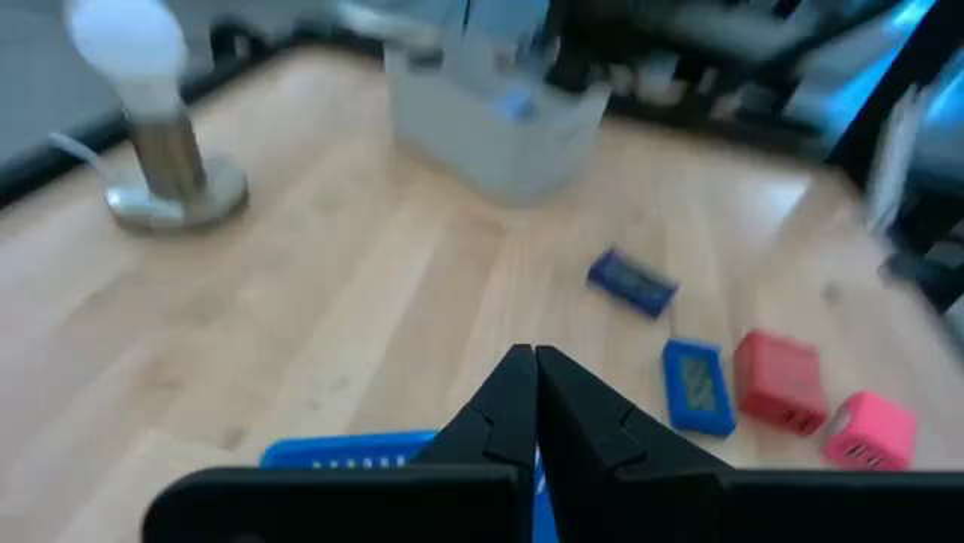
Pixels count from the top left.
<question>If a robot told to pick up whichever of the pinkish-red block seen at (875, 427) or the blue rectangle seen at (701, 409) is on the right grabbed the wrong one, which did it grab?
(A) the blue rectangle
(B) the pinkish-red block</question>
<answer>(A) the blue rectangle</answer>
<question>Moving a pointer rightward across the image, is the pinkish-red block seen at (875, 427) reached after the blue rectangle?
(A) no
(B) yes</question>
<answer>(B) yes</answer>
